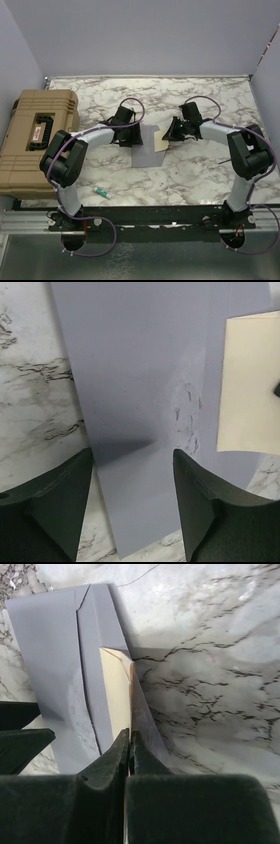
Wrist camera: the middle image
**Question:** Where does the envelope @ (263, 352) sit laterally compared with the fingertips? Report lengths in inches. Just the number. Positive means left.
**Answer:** -3.7

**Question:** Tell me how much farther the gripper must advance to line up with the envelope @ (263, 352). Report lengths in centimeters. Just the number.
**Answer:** 6.5

